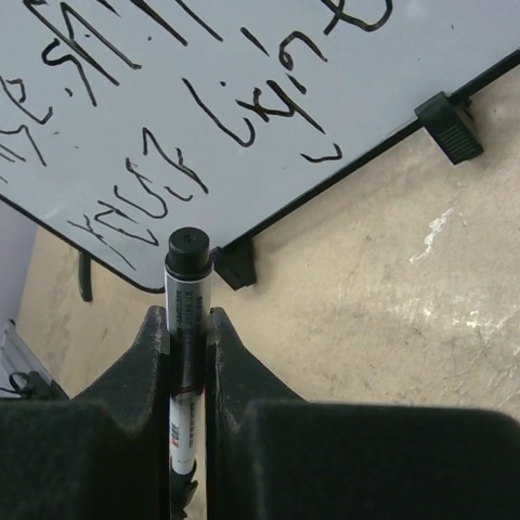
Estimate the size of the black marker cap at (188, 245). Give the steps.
Actual size ≈ 1.1 cm
Endpoints: (188, 228), (188, 277)
Apparent size = 277 - 228 = 49 px
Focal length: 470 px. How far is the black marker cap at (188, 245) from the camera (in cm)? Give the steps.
Depth = focal length * actual size / apparent size = 470 * 1.1 / 49 = 10.6 cm
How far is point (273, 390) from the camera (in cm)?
8.5
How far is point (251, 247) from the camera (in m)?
0.320
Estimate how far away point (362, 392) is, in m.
0.232
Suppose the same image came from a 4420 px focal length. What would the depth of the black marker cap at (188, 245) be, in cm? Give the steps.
Depth = focal length * actual size / apparent size = 4420 * 1.1 / 49 = 99.2 cm
